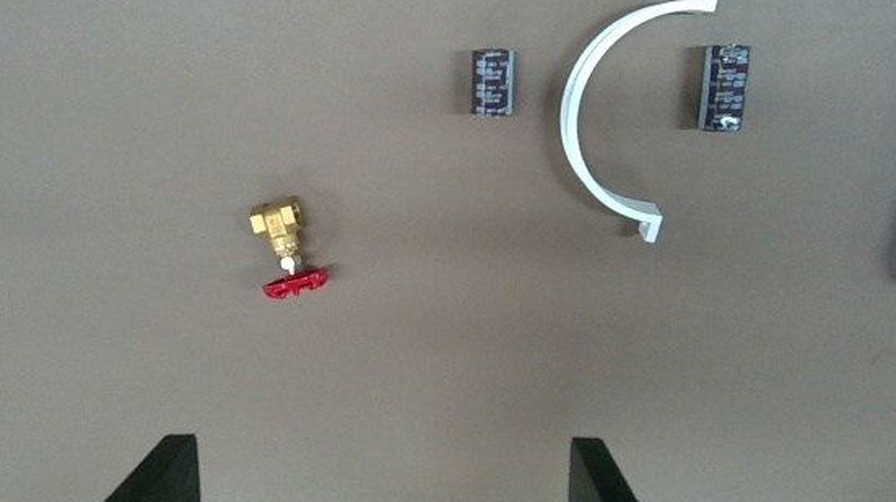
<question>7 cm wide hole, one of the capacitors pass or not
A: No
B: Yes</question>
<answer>B</answer>
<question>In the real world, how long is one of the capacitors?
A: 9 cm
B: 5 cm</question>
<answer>B</answer>
